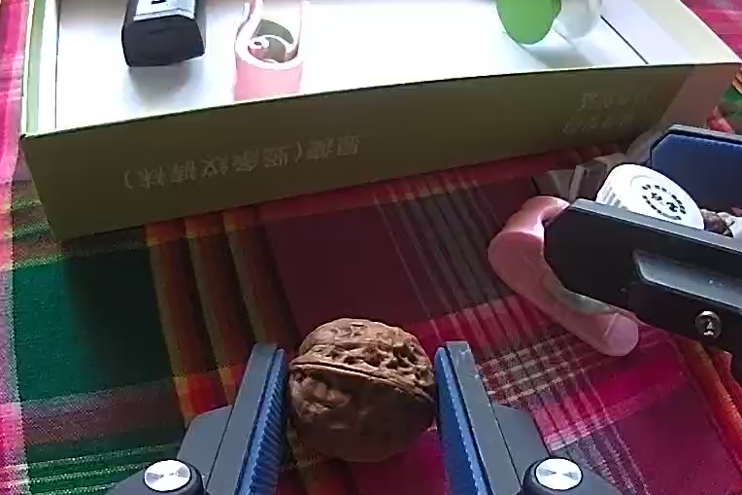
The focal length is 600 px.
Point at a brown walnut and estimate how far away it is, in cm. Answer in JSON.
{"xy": [361, 391], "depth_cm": 10.4}
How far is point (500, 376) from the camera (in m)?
0.136
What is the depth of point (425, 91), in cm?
14.4
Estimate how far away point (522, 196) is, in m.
0.174
